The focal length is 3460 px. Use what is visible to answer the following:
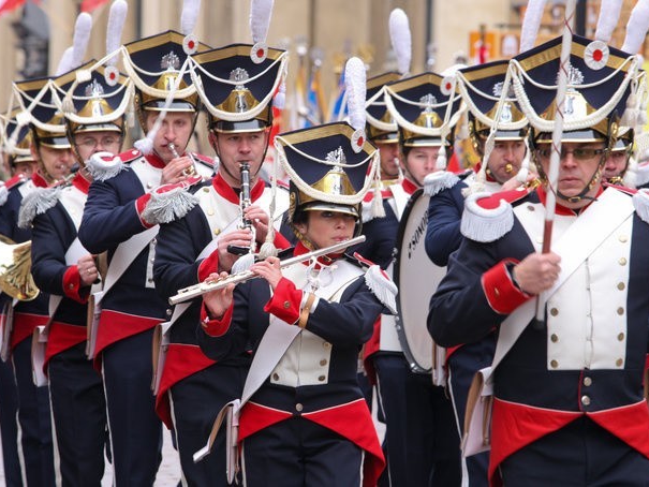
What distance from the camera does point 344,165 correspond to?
12992 mm

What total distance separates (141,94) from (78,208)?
1449 mm

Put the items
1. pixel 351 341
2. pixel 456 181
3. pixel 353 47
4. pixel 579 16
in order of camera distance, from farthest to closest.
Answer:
pixel 353 47 → pixel 579 16 → pixel 456 181 → pixel 351 341

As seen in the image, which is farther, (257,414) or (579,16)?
(579,16)

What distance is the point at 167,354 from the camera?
14656mm

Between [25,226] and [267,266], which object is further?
[25,226]

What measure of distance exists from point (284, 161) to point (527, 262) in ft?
8.69

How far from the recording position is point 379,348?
17422 mm

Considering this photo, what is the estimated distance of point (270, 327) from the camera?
12781 millimetres

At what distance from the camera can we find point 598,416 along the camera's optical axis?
1101 centimetres

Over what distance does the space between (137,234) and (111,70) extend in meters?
2.14

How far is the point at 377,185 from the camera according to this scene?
16.0 m

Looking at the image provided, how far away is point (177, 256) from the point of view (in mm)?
14188

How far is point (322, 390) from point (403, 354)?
456 cm

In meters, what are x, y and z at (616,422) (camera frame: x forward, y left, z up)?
(11.06, -0.93, -0.57)

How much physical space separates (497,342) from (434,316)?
28 cm

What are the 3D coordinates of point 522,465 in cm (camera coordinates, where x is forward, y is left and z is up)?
(1118, -64, -72)

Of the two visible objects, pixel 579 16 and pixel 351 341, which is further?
pixel 579 16

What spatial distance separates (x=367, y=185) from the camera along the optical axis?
1297 centimetres

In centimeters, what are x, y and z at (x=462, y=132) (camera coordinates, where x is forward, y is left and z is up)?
(2134, -85, 69)

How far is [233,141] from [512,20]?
37.5 meters

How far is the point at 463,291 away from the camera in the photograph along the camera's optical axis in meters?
11.0

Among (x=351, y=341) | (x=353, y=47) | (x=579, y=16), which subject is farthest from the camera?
(x=353, y=47)
